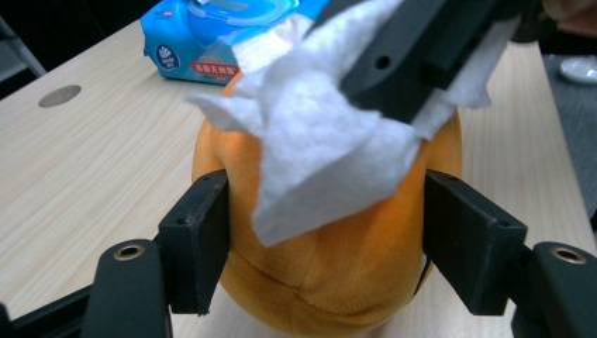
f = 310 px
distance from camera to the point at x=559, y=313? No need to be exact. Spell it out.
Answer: forty-eight millimetres
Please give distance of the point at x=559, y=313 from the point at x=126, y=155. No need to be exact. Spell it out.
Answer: three hundred millimetres
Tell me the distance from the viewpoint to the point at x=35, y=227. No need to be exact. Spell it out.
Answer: two hundred twenty-nine millimetres
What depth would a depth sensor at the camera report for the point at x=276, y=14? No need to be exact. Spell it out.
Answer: two hundred ninety-seven millimetres
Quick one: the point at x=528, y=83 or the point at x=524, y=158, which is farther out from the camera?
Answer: the point at x=528, y=83
